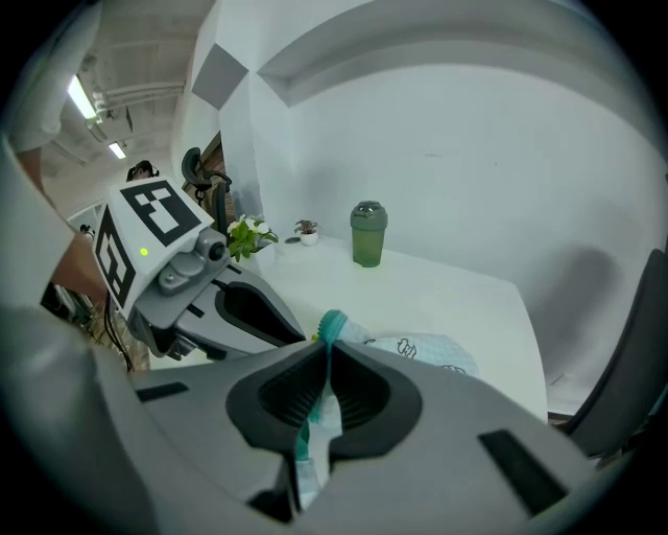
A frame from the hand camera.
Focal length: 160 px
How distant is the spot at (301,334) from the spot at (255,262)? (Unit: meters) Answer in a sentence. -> The distance of the spot at (255,262) from the spot at (301,334) is about 0.276 metres.
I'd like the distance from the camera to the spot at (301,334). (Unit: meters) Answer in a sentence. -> The depth of the spot at (301,334) is 0.140 metres.
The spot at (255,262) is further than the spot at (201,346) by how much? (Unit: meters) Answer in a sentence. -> The spot at (255,262) is farther from the camera than the spot at (201,346) by 0.267 metres.
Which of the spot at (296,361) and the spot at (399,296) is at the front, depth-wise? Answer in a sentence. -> Of the spot at (296,361) and the spot at (399,296), the shallower in depth is the spot at (296,361).
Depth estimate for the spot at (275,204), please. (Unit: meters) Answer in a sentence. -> The depth at the spot at (275,204) is 0.653 metres.
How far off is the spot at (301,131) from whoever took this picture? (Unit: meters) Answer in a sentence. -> Along the camera's viewing axis, the spot at (301,131) is 0.549 metres out.
